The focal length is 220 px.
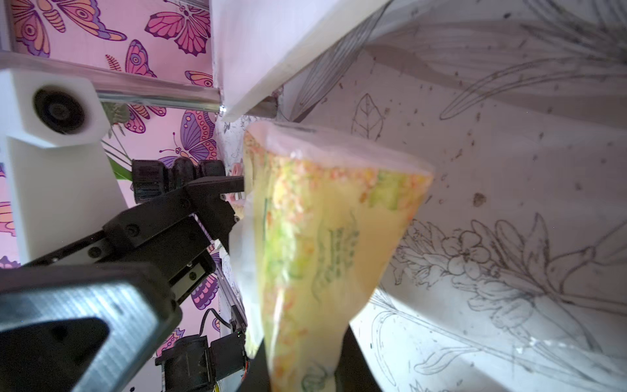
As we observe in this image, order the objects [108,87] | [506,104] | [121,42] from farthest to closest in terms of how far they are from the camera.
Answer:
1. [121,42]
2. [108,87]
3. [506,104]

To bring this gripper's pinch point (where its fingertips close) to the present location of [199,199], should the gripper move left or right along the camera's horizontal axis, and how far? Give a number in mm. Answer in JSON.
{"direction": "left", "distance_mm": 76}

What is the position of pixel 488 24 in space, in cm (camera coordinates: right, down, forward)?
(8.0, -6.9, 9.8)

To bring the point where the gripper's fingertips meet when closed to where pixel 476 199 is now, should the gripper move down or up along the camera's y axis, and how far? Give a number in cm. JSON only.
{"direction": "up", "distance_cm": 4.7}

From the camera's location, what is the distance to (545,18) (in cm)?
8.3

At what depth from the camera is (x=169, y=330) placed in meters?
0.061

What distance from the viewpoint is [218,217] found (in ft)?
0.506

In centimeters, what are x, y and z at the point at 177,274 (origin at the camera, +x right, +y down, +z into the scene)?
(-7.9, 4.7, 13.4)

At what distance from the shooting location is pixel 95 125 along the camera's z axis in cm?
11.0

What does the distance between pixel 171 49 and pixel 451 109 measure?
746mm

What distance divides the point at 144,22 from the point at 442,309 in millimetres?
821

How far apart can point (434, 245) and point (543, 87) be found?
0.079 metres

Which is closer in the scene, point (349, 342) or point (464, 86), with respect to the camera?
point (349, 342)

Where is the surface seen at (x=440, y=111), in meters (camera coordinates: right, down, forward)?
(0.070, -0.040, 0.117)

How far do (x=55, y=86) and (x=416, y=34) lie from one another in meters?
0.181

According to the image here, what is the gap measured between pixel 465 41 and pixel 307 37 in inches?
3.00

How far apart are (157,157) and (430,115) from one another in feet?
2.276

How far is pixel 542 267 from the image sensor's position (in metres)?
0.088

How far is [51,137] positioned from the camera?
0.310 feet

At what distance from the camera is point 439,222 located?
12.0 centimetres

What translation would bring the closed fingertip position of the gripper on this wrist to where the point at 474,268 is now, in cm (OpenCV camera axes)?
(8.1, -1.6, 1.2)

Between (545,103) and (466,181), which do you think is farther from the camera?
(466,181)

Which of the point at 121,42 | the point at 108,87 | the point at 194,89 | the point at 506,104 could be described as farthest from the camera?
the point at 121,42

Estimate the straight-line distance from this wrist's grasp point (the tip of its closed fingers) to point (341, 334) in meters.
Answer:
0.033

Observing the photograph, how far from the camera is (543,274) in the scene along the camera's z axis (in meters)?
0.087

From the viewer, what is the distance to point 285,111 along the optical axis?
266 millimetres

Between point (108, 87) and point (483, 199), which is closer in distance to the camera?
point (483, 199)
